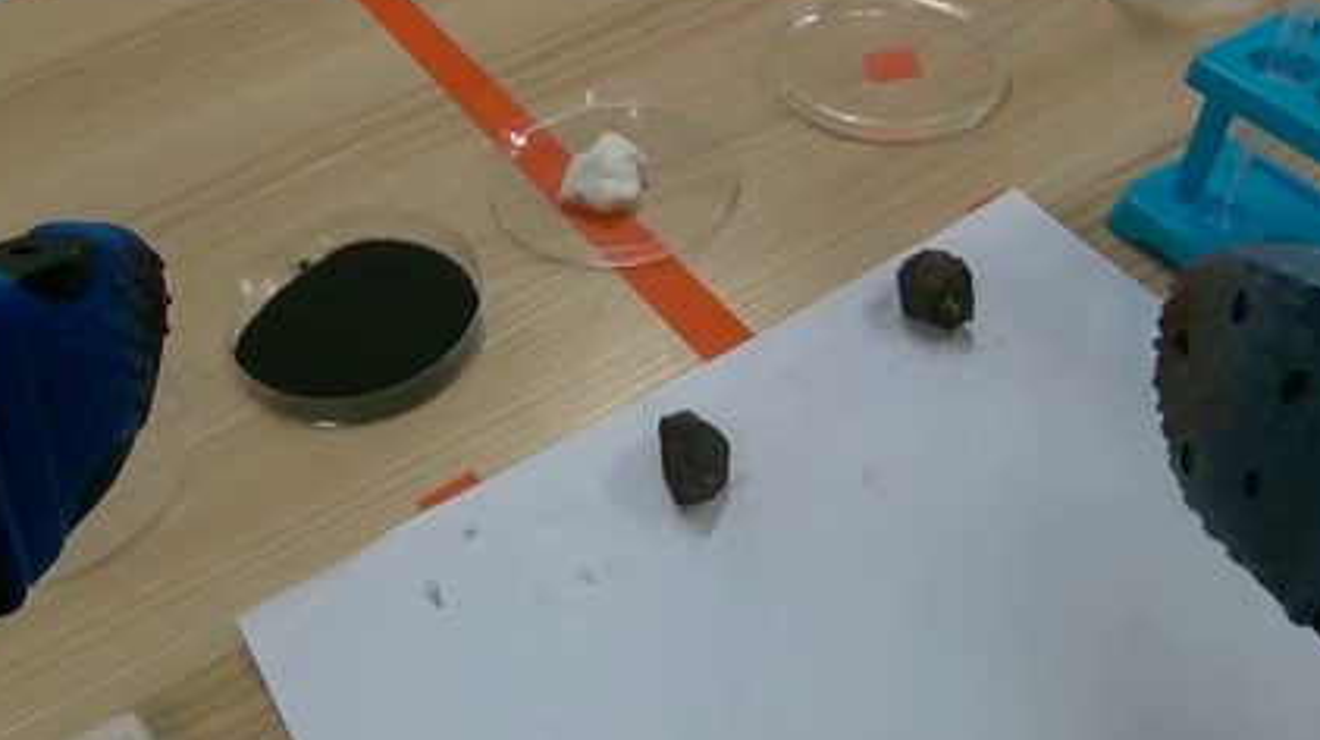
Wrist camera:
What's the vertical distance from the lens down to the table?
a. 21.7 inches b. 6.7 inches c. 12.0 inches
c. 12.0 inches
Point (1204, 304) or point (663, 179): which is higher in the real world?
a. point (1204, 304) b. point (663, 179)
a. point (1204, 304)
